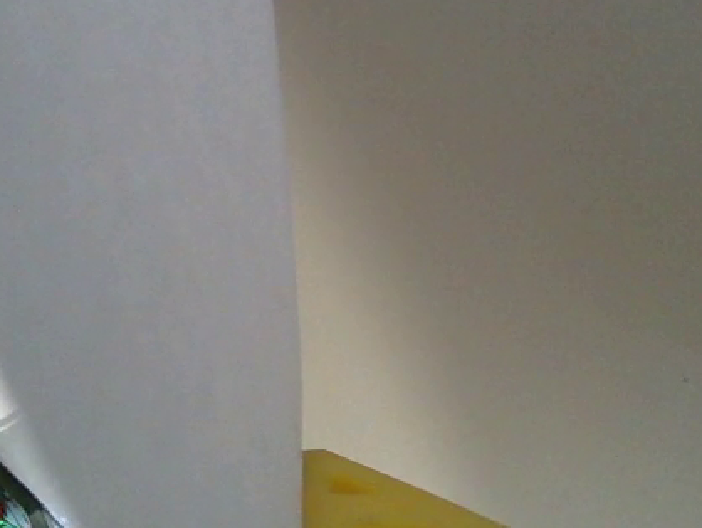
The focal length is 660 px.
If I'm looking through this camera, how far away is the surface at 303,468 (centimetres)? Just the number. 8.3
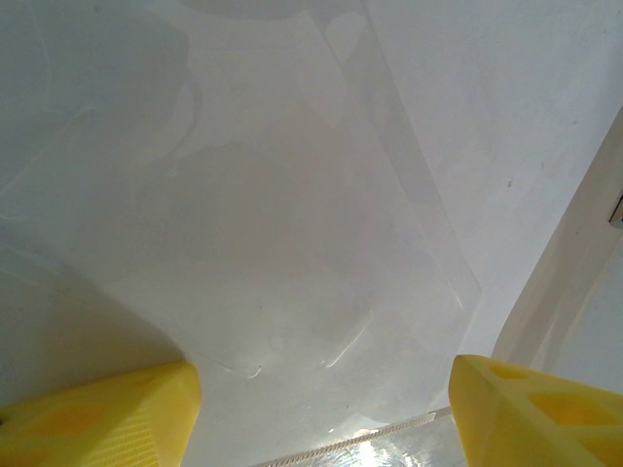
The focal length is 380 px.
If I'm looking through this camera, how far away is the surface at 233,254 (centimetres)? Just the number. 8.3
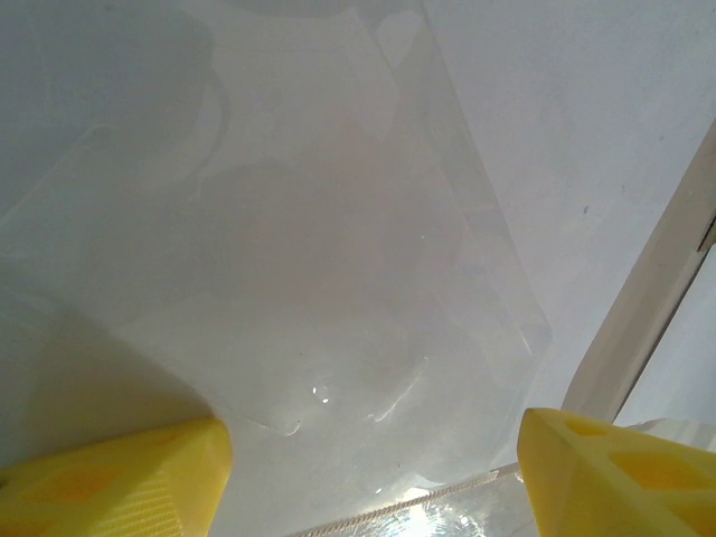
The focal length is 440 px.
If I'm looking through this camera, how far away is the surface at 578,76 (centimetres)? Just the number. 10.5
